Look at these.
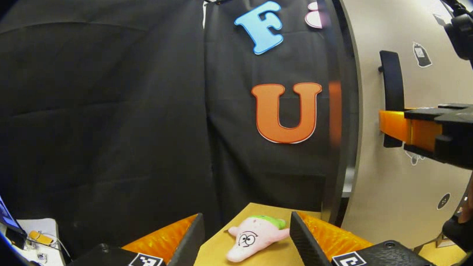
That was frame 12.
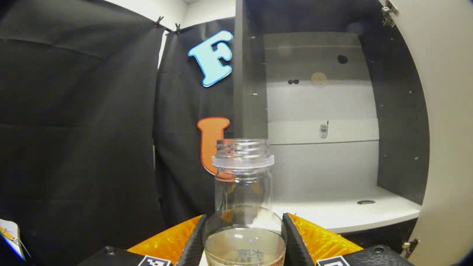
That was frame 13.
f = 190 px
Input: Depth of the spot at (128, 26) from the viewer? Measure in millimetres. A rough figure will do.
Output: Roughly 572 mm from the viewpoint.
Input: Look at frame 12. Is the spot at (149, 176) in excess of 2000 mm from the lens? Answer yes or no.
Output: no
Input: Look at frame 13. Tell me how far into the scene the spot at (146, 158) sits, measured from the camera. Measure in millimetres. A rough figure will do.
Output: That's 651 mm.
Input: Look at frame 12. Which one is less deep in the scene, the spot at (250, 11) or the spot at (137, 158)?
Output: The spot at (137, 158), I think.
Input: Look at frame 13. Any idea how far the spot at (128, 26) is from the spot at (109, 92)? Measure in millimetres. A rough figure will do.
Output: Estimated: 347 mm.
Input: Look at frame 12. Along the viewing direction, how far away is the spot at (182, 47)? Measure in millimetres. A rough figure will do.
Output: That's 758 mm.
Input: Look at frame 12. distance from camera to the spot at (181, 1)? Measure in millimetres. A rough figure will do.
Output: The depth is 687 mm.
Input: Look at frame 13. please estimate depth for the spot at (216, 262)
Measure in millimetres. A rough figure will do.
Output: Its depth is about 90 mm.
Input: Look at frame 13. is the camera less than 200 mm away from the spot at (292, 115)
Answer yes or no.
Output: no
